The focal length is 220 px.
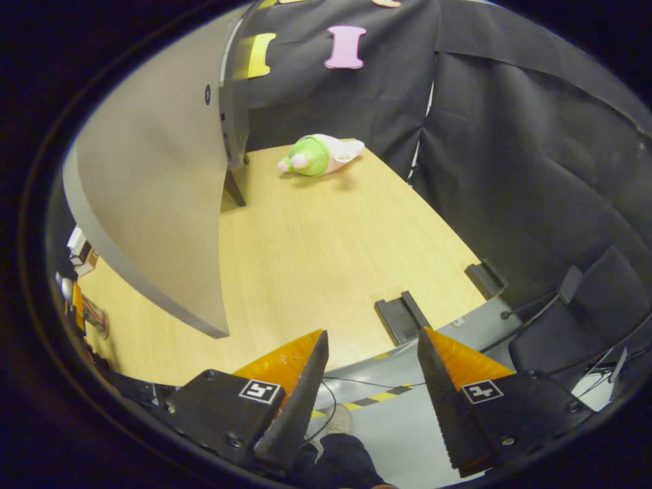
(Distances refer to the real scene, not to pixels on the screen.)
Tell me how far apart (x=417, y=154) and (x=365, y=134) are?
343 mm

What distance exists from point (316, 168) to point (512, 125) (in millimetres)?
772

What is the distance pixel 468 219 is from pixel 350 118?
789mm

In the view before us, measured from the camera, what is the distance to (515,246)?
71.3 centimetres

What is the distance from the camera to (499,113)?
19.48 inches

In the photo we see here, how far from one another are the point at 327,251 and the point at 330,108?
74.0 centimetres

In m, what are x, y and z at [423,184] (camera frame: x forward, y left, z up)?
(1.081, -0.524, 0.386)

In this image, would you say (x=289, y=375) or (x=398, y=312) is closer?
(x=289, y=375)

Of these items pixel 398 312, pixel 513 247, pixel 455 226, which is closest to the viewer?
pixel 398 312

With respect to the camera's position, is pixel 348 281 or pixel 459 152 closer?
pixel 348 281

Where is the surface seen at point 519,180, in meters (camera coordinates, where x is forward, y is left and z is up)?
(0.574, -0.744, 0.304)

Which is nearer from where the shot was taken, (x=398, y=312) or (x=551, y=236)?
(x=398, y=312)

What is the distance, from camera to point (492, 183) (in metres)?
0.704

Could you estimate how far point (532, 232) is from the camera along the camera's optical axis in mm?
604

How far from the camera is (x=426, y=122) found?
0.831m

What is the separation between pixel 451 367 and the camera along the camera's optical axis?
0.078 m

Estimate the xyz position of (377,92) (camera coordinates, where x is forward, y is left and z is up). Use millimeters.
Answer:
(696, -172, 739)

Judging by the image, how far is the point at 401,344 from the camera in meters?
0.248

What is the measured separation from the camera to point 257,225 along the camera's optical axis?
0.428 meters

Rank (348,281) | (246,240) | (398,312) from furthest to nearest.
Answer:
(246,240)
(348,281)
(398,312)

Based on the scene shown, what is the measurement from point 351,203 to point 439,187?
785 millimetres

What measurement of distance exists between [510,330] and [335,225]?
1271mm

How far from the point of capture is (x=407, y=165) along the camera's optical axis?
1041 millimetres
